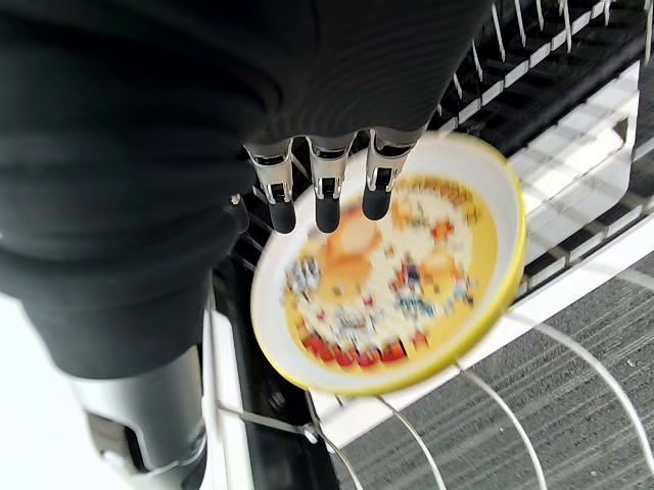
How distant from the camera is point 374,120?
0.281 ft

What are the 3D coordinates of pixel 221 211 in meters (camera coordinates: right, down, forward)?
(-0.017, -0.010, 0.063)

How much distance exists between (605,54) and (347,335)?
0.285 meters

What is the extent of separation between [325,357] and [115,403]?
16.2 cm

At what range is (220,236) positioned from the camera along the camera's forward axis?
0.063 metres

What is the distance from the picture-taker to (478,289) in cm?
18.2

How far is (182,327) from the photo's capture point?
0.062m

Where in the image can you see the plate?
(408, 276)

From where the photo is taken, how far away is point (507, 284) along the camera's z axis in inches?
6.66

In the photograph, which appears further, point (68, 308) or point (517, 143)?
point (517, 143)

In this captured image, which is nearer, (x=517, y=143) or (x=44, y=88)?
(x=44, y=88)

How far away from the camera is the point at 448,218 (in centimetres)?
21.7

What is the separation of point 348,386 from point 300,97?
0.165m

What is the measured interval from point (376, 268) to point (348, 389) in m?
0.085

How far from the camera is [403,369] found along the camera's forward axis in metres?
0.182

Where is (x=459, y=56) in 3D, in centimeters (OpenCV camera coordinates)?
(3.2, -4.4, 6.9)

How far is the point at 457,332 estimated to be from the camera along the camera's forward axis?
0.177 meters

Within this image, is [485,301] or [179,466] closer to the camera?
[179,466]
